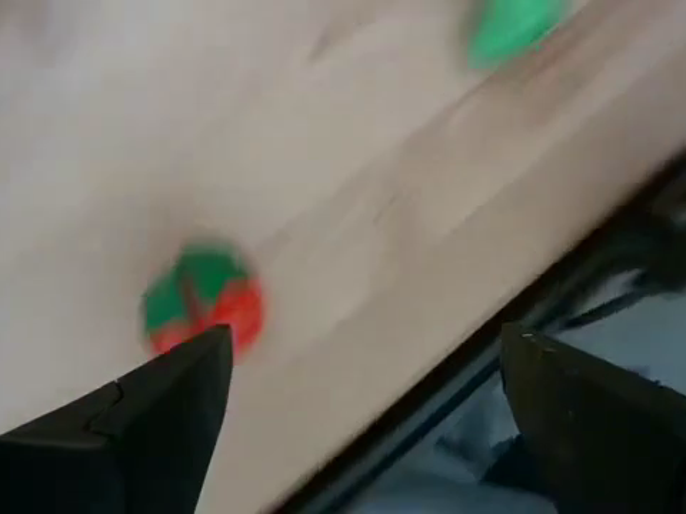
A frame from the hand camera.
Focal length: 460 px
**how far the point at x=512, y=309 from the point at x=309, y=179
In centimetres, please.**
Approximately 11.0 cm.

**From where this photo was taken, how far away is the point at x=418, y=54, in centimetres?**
Approximately 18.5 cm.

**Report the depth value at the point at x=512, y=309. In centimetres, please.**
Approximately 21.1 cm.

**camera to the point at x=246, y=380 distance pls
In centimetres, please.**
Approximately 16.3 cm.

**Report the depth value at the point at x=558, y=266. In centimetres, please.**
Approximately 22.0 cm.

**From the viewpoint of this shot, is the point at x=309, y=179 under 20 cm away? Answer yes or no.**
Yes.

